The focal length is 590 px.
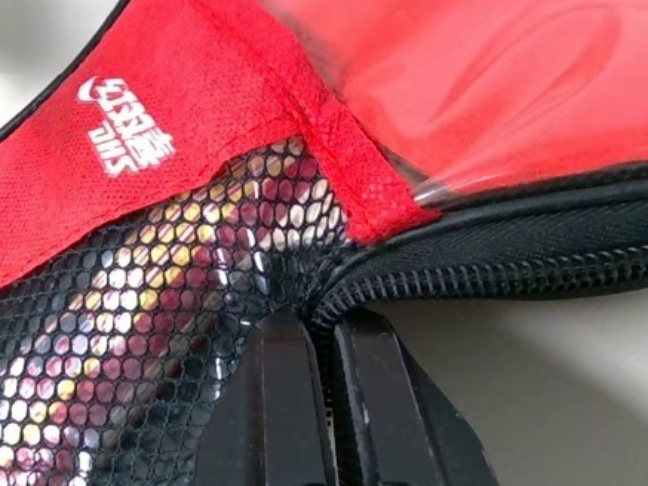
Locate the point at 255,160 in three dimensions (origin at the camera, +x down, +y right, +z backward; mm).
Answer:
(-15, -12, -105)

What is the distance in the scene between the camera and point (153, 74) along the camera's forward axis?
4.95 inches

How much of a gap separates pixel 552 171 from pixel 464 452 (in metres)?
0.041

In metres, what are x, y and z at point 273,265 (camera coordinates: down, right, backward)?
(0.004, -0.009, -0.100)

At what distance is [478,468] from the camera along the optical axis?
6.5cm

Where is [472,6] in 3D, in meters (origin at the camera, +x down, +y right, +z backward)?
(-0.041, 0.025, -0.107)

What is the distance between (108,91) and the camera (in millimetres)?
130

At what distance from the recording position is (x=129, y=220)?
0.369 ft

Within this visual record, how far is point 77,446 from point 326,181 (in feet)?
0.216

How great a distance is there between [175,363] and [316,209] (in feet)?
0.123

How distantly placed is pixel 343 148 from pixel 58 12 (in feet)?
0.518

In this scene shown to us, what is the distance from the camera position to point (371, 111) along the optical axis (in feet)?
0.342

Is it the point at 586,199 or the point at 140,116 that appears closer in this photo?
the point at 586,199

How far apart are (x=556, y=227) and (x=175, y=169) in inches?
2.65

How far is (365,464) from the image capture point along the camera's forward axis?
6.4 cm

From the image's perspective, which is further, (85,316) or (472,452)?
(85,316)

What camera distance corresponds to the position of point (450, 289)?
3.23 inches

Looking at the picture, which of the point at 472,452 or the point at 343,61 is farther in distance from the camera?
the point at 343,61

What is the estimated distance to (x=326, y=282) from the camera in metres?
0.089

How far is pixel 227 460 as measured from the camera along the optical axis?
2.44 inches

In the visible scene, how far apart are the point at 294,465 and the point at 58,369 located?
0.218 ft

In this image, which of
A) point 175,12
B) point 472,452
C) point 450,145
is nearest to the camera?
point 472,452

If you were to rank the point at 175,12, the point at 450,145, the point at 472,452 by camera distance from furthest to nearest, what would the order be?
the point at 175,12 > the point at 450,145 > the point at 472,452
